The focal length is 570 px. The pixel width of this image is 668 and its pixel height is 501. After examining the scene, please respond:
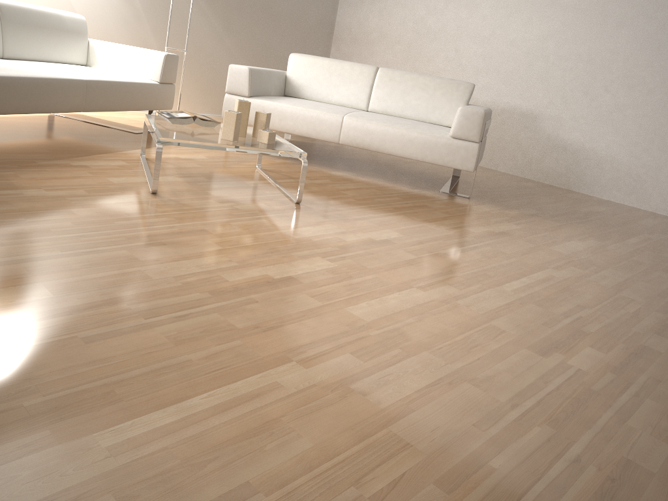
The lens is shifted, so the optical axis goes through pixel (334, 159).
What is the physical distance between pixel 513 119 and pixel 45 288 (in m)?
4.48

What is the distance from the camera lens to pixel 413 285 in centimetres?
194

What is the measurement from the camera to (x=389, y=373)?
1333mm

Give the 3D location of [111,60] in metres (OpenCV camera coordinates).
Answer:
(-1.53, -0.68, 3.95)

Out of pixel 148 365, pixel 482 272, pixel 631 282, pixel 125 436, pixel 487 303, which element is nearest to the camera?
pixel 125 436

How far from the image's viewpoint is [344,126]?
374cm

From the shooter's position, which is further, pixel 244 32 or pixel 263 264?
pixel 244 32

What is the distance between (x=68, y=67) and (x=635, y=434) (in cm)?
338

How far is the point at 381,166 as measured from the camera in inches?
171

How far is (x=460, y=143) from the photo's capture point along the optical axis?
3526 millimetres

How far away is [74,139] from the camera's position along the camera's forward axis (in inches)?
133

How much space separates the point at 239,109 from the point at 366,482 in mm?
2132

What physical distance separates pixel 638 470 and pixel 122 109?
3206 millimetres

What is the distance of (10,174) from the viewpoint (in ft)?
7.96

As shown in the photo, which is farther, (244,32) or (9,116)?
(244,32)

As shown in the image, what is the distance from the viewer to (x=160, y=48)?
513 centimetres

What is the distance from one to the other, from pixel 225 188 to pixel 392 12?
12.7 feet

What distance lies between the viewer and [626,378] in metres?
1.52

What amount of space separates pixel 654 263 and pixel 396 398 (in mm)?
2151

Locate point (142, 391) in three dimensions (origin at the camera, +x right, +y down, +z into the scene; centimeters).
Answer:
(-37, 45, 111)

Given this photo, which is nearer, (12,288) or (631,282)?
(12,288)

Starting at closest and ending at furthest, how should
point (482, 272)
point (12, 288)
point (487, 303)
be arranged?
point (12, 288) < point (487, 303) < point (482, 272)

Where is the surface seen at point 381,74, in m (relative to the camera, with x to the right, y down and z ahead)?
(0.36, -0.64, 4.31)
